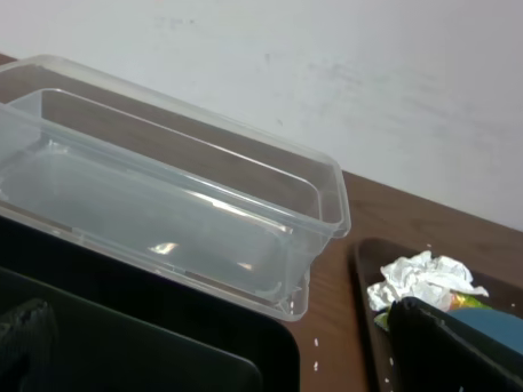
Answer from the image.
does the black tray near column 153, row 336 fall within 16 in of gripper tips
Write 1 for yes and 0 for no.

1

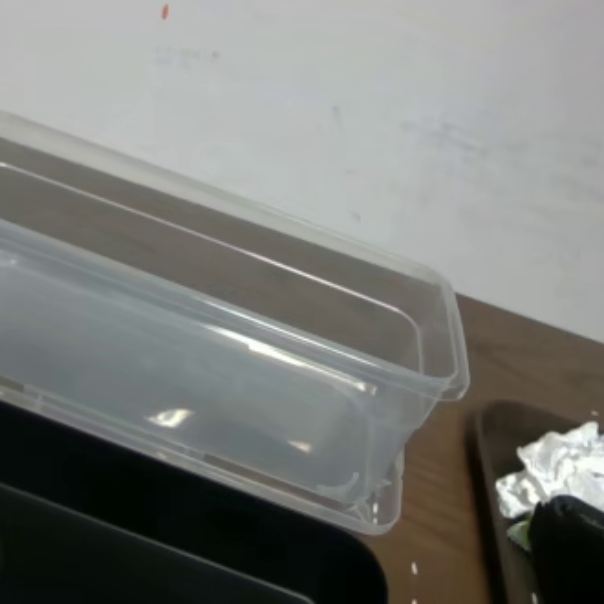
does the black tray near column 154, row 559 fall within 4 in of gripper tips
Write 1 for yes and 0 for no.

0

